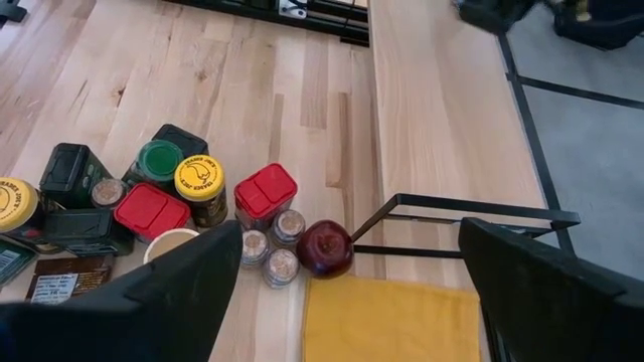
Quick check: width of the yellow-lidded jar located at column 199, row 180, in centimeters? It's about 4.5 cm across.
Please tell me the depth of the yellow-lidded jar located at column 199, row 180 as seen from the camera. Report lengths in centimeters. The camera is 33.3 cm from the yellow-lidded jar located at column 199, row 180.
